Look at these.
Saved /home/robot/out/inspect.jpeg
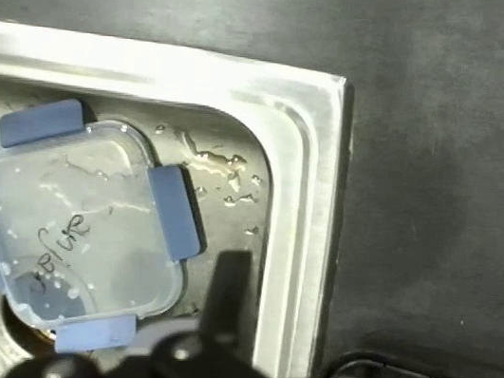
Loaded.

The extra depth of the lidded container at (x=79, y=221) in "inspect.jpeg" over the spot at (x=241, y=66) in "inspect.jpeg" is 19.0 centimeters.
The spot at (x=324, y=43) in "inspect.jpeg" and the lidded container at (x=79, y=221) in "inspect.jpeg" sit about 29.9 centimeters from each other.
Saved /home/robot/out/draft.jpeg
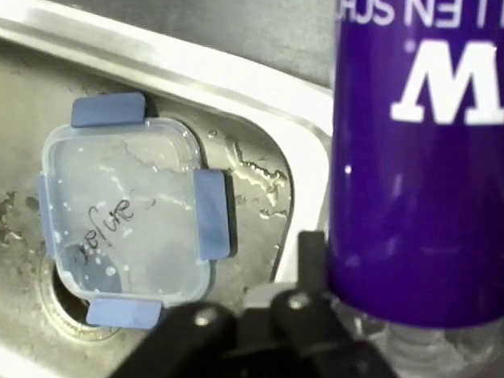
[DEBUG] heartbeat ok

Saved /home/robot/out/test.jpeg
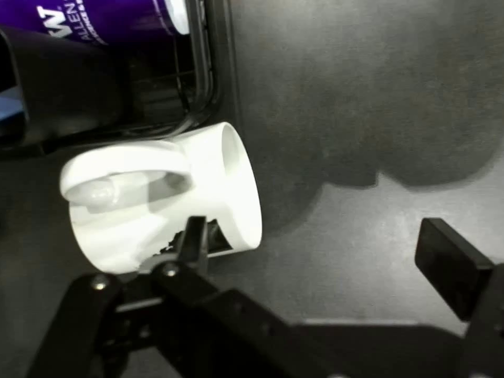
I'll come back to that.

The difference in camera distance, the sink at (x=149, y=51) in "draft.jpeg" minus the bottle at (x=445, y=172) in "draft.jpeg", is 26.2 centimeters.
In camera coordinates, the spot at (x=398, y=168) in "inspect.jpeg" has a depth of 41.1 centimeters.
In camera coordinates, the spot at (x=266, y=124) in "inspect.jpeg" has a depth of 42.4 centimeters.
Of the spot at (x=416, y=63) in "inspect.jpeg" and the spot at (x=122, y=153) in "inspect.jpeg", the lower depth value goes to the spot at (x=416, y=63) in "inspect.jpeg".
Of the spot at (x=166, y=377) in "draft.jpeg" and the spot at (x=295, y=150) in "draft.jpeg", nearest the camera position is the spot at (x=166, y=377) in "draft.jpeg".
